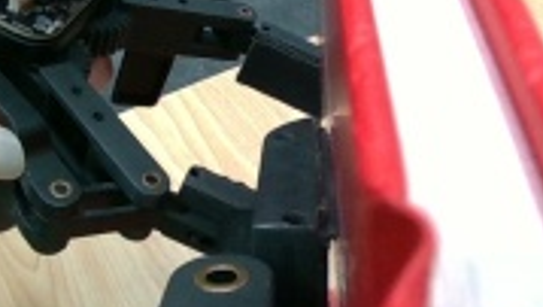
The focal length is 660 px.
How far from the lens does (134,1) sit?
0.696 feet

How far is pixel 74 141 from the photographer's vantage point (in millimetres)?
176

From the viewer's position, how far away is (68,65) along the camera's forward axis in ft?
0.598

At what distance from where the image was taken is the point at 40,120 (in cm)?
16.5

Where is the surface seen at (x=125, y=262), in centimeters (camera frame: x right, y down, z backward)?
(-7.9, 6.0, -37.1)

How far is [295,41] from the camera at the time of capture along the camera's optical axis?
23.6cm

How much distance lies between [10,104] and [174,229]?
5.0 centimetres

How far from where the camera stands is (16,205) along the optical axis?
0.164 m

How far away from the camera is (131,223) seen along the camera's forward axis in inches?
6.62

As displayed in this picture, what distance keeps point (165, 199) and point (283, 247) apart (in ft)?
0.275

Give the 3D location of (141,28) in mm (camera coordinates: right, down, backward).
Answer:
(-42, -41, -218)

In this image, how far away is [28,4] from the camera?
183mm

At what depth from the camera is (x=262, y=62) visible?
0.778ft

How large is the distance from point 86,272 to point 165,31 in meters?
0.191

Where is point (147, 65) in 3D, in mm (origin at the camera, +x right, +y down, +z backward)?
(-44, -31, -236)
